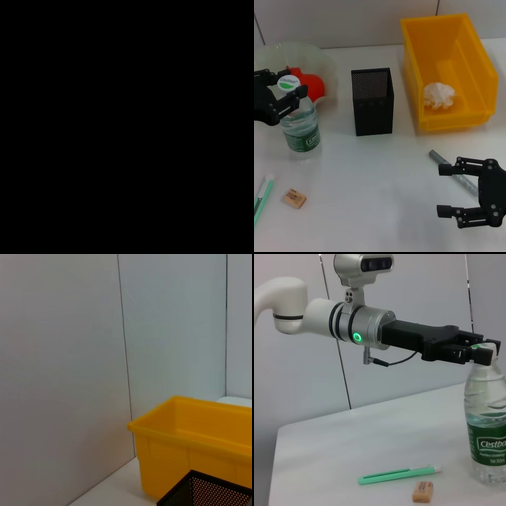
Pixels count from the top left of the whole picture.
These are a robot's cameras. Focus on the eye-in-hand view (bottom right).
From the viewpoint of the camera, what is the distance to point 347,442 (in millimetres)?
651

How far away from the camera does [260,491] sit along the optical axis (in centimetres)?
86.7

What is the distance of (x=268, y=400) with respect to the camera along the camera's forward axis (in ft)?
2.726

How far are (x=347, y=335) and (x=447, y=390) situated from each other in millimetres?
551

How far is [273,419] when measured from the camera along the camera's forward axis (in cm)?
84.3

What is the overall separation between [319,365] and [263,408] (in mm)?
180

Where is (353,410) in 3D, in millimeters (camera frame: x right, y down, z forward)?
(-74, 84, 871)

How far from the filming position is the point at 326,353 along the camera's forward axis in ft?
2.787

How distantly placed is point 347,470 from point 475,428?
23.1 centimetres

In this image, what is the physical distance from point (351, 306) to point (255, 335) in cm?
45.1

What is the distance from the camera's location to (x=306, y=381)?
0.849 m

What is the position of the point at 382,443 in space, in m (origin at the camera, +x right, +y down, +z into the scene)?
(0.006, 0.124, 0.617)

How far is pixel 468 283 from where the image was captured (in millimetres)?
915

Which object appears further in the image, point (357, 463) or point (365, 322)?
point (357, 463)

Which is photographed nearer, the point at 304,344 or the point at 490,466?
the point at 490,466

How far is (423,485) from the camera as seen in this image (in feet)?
1.401

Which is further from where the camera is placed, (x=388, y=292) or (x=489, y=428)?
(x=388, y=292)

